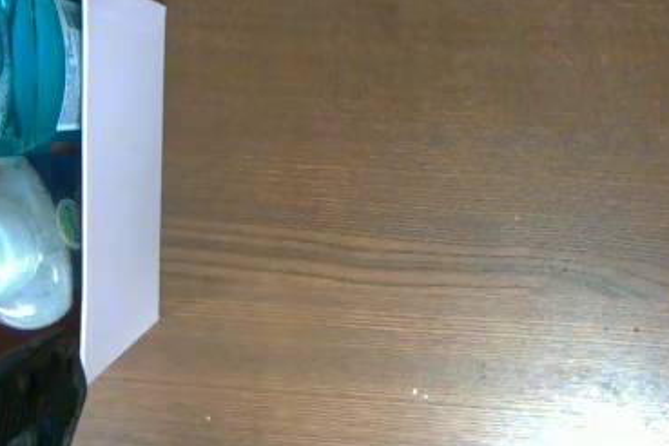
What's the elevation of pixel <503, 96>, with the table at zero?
It's 0.000 metres up.

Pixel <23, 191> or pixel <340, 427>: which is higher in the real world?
Pixel <23, 191> is higher.

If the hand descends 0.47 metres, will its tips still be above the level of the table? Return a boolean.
false

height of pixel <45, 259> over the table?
Its height is 0.111 metres.

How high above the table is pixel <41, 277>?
It's 0.111 metres up.

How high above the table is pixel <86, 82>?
It's 0.095 metres up.

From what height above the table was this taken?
It's 0.346 metres up.

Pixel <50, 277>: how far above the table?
Its height is 0.107 metres.

